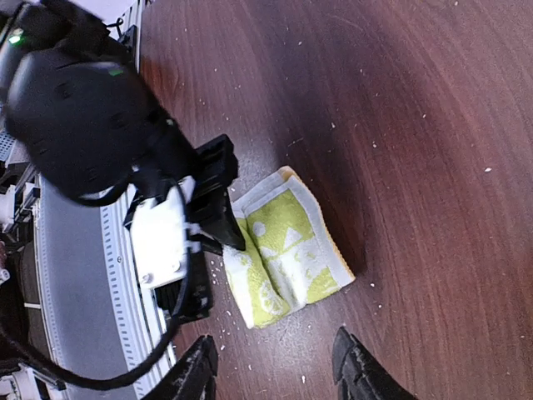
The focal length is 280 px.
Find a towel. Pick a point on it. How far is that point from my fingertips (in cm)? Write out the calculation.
Where the fingertips would meet: at (275, 349), depth: about 9.2 cm
Towel: at (287, 250), depth: about 26.3 cm
Ahead = object depth - fingertip depth = 26.3 - 9.2 = 17.1 cm
Right of the fingertips: about 1.4 cm
Down from the fingertips: about -0.6 cm
Distance = sqrt(ahead^2 + right^2 + down^2) = sqrt(17.1^2 + 1.4^2 + (-0.6)^2) = 17.2 cm
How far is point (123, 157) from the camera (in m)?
0.11
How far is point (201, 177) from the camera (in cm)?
20.1
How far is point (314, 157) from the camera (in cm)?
28.2
